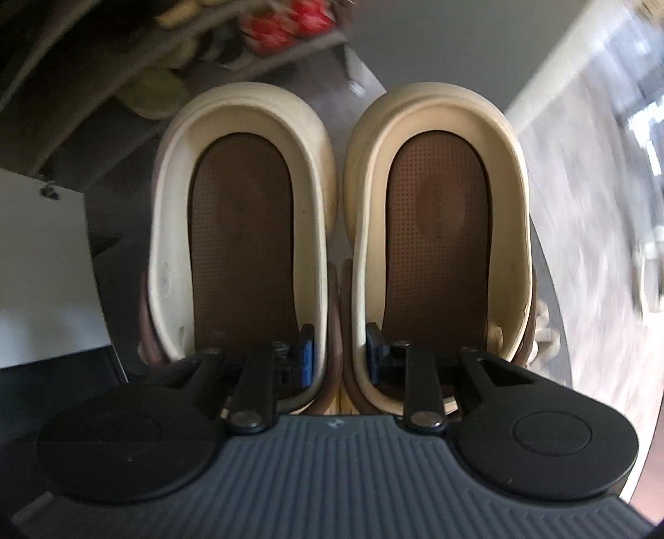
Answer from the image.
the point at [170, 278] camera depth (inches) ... 5.0
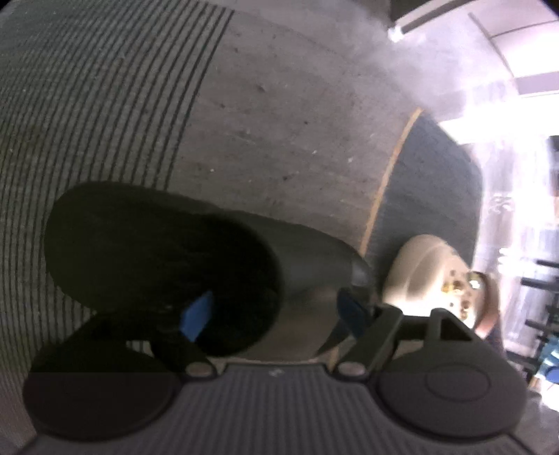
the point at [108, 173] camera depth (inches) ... 6.5
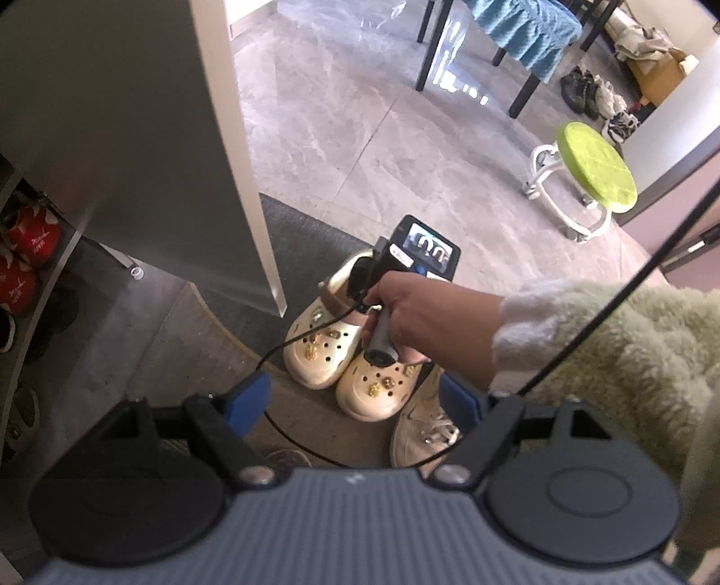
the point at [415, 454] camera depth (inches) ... 18.5
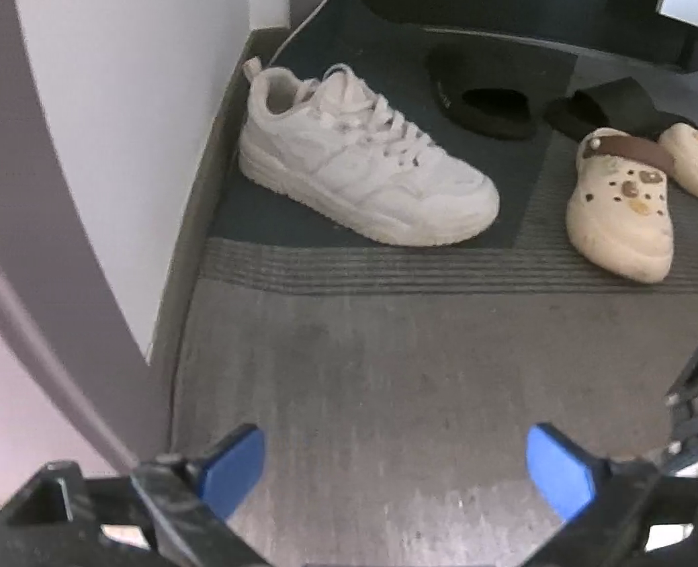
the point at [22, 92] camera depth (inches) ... 5.3
